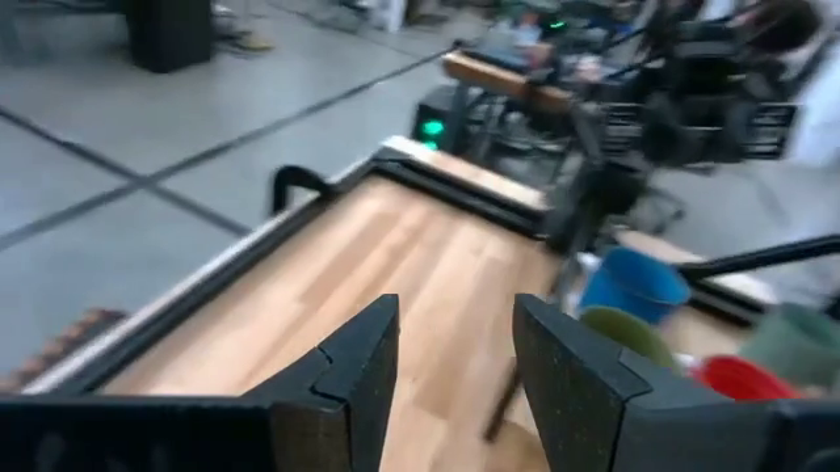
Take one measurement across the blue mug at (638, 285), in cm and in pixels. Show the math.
Physical size ≈ 9.2 cm
Edges: (591, 277), (689, 294)
Apparent size = √((689 - 591)² + (294 - 277)²) = 99 px
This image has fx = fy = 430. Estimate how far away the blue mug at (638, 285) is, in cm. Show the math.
Depth = focal length · physical size / apparent size = 430 · 9.2 / 99 = 40.0 cm
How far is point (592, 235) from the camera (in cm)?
65.9
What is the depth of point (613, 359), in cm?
7.0
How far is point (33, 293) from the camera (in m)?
1.38
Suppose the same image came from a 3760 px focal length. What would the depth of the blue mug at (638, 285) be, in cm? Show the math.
Depth = focal length · physical size / apparent size = 3760 · 9.2 / 99 = 349.4 cm
